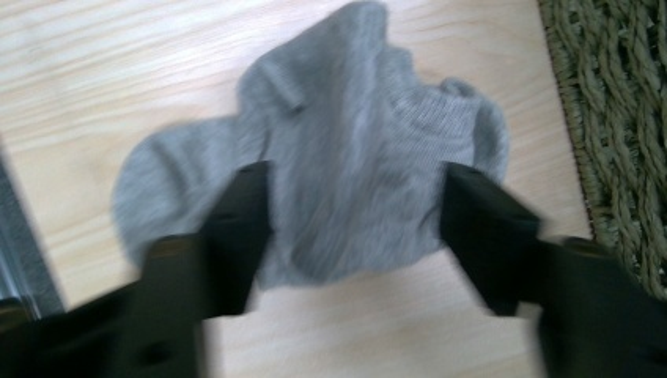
Looking through the camera, the table at (118, 71) is about 0.15 m away.
The image puts the basket at (622, 118) at a depth of 0.12 m.
The camera's distance to the point at (76, 292) comes out to 0.16 m.
Of the point at (589, 109) and the point at (438, 336), the one farther from the camera is the point at (438, 336).
